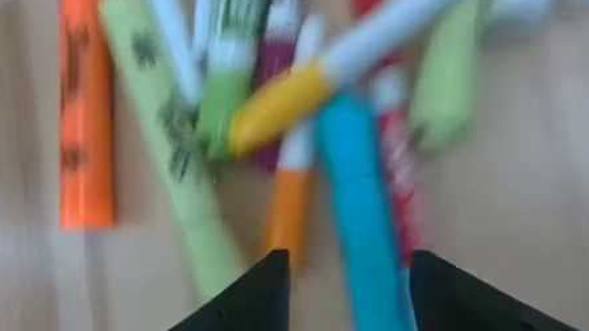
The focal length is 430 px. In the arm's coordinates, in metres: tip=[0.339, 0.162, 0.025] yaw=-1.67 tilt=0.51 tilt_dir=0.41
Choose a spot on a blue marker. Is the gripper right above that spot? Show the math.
Blue marker: pixel (364, 248)
Where the gripper would land: (363, 258)
Gap right in the picture ≈ 0.000 m
Gap up in the picture ≈ 0.003 m
Picture right, in the arm's axes = (cos(yaw), sin(yaw)) = (cos(-1.67), sin(-1.67)) = (-0.099, -0.995)
Picture up, in the arm's axes = (-sin(yaw), cos(yaw)) = (0.995, -0.099)
Move = gap right × picture right + gap up × picture up = 0.000 × (-0.099, -0.995) + 0.003 × (0.995, -0.099) = (0.003, 0.000) m
New position = tip + move = (0.339, 0.162) + (0.003, 0.000) = (0.342, 0.162) m
Distance to move = √(0.003² + 0.000²) = 0.003 m
Lined up (within 0.02 m)? 0.003 < 0.02, so yes
